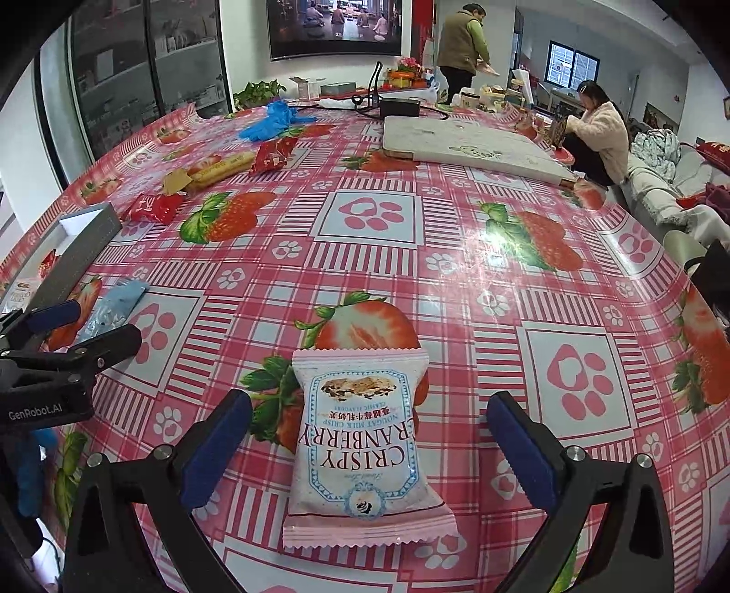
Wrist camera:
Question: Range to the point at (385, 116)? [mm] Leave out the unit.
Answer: 390

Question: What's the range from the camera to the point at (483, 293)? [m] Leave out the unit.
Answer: 0.152

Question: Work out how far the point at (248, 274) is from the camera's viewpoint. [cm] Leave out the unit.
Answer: 16.1

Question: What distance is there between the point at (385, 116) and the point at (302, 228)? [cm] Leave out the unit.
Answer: 34.5

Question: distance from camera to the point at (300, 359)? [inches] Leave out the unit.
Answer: 4.6

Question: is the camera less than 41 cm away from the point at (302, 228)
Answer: yes

